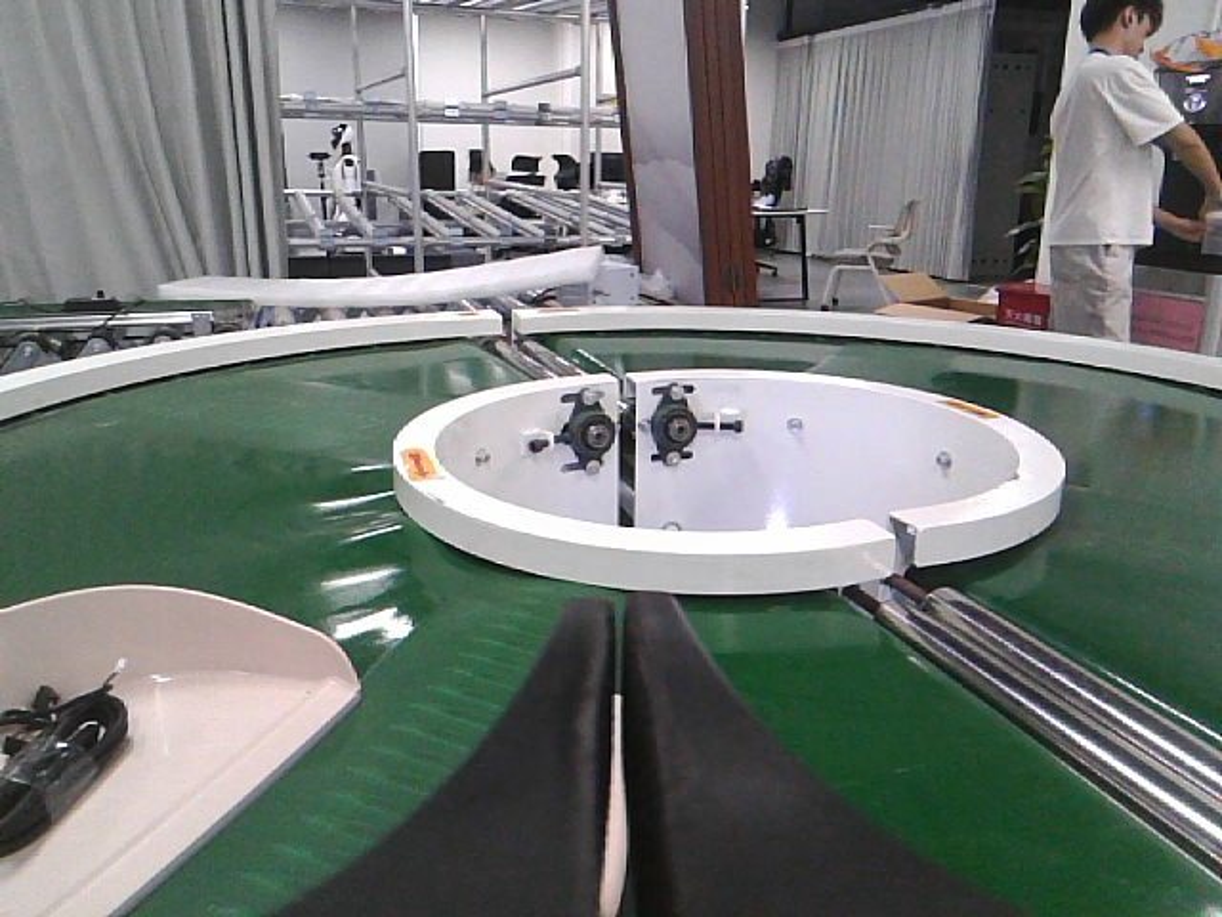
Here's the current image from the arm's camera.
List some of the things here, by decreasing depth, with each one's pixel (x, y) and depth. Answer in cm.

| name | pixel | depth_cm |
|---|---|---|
| black plastic part | [673, 425] | 118.2 |
| black plastic part | [589, 432] | 113.2 |

